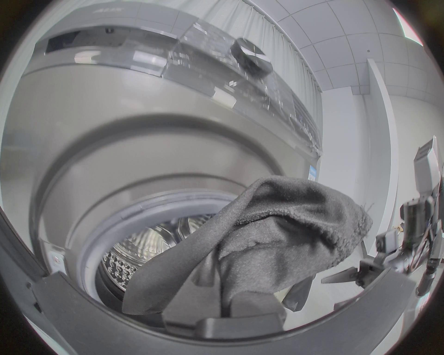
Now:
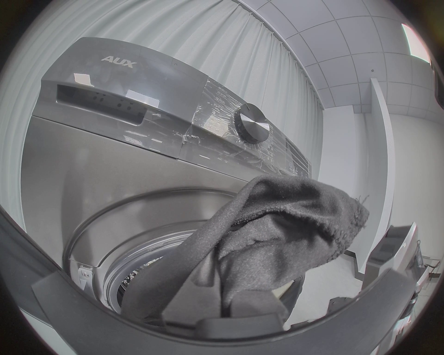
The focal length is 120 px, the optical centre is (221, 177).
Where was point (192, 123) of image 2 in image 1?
[180, 40]
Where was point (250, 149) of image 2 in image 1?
[253, 81]
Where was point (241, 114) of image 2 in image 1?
[239, 44]
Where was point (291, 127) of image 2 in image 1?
hidden
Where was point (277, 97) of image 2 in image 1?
hidden
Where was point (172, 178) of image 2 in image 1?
[152, 101]
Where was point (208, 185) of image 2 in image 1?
[202, 115]
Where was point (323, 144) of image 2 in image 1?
[323, 126]
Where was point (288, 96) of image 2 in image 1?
[285, 76]
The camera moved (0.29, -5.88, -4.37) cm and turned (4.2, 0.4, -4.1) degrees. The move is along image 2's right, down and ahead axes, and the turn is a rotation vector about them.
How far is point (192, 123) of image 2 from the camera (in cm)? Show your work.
In image 1: (180, 40)
Lens distortion: too large to triangulate
Estimated depth ≈ 11.7 cm
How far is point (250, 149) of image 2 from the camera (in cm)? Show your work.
In image 1: (253, 81)
Lens distortion: too large to triangulate
Estimated depth ≈ 16.2 cm
